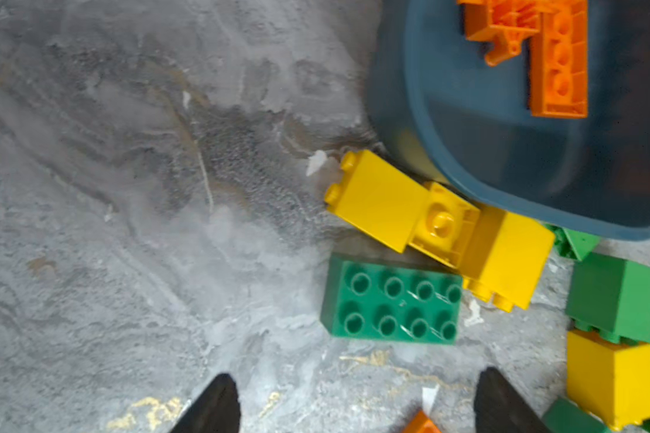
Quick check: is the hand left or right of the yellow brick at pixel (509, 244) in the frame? left
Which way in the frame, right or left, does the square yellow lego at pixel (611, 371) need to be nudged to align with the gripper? left
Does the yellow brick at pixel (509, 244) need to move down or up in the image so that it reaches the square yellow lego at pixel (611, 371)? down
